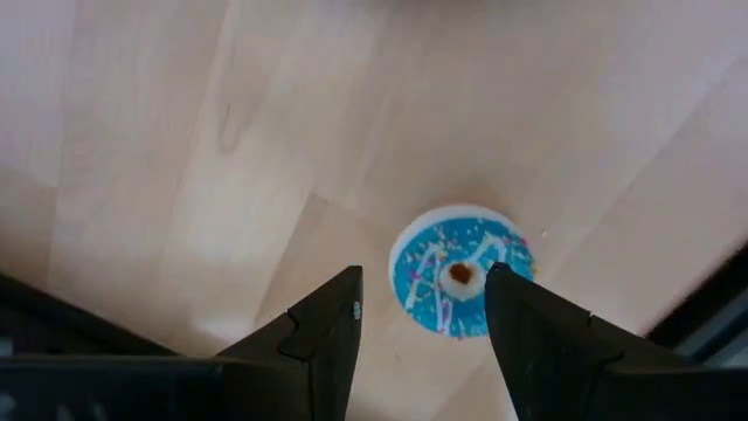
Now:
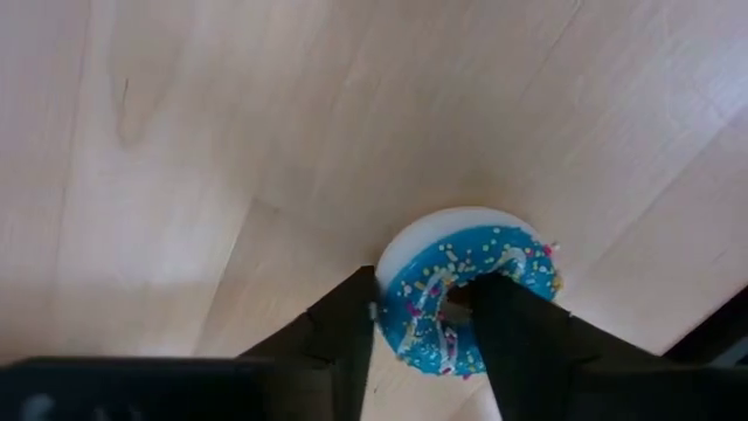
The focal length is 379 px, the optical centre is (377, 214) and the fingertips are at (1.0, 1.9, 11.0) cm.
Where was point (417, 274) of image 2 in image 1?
[416, 247]
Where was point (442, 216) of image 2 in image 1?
[441, 209]
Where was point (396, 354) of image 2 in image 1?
[404, 310]
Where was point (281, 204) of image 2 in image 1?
[330, 196]
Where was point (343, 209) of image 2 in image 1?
[374, 201]
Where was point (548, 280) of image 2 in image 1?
[526, 264]
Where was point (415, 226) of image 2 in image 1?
[422, 215]
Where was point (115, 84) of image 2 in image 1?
[221, 108]
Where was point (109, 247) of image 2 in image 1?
[203, 230]
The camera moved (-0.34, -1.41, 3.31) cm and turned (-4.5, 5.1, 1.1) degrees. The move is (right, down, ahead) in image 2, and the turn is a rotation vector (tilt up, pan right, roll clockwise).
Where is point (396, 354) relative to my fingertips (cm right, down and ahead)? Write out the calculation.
Match in image 1: (404, 310)
Lens distortion: small
Without the rotation = (404, 310) rotated by (4.5, -5.1, -1.1) degrees = (372, 278)
Parallax in y = 278 - 354 = -76 px
Pixels from centre = 278 - 214 = 64 px
Depth = (focal length * move down - pixels from centre * move ahead) / parallax = (379 * (-1.41) - 64 * 3.31) / (-76) = (-534.39 - 211.84) / (-76) = -746.23 / (-76) = 9.8 cm
Right of the camera = (x - centre x) * depth / focal length = (396 - 377) * 9.8 / 379 = 0.5 cm
Down from the camera = (y - centre y) * depth / focal length = (354 - 214) * 9.8 / 379 = 3.6 cm
From the fingertips = (right, down, depth) - fingertips = (0.5, 3.6, 9.8) - (1.0, 1.9, 11.0) = (-0.5, 1.7, -1.2) cm
Would the fingertips close on that exact spot? maybe
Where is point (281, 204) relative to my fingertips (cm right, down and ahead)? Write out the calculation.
Match in image 1: (330, 196)
Lens distortion: small
Without the rotation = (330, 196) rotated by (4.5, -5.1, -1.1) degrees = (294, 167)
Parallax in y = 167 - 204 = -37 px
Pixels from centre = 167 - 214 = -47 px
Depth = (focal length * move down - pixels from centre * move ahead) / parallax = (379 * (-1.41) - (-47) * 3.31) / (-37) = (-534.39 - (-155.57)) / (-37) = -378.82 / (-37) = 10.2 cm
Right of the camera = (x - centre x) * depth / focal length = (281 - 377) * 10.2 / 379 = -2.6 cm
Down from the camera = (y - centre y) * depth / focal length = (204 - 214) * 10.2 / 379 = -0.3 cm
From the fingertips = (right, down, depth) - fingertips = (-2.6, -0.3, 10.2) - (1.0, 1.9, 11.0) = (-3.6, -2.2, -0.8) cm
Would the fingertips close on that exact spot? no
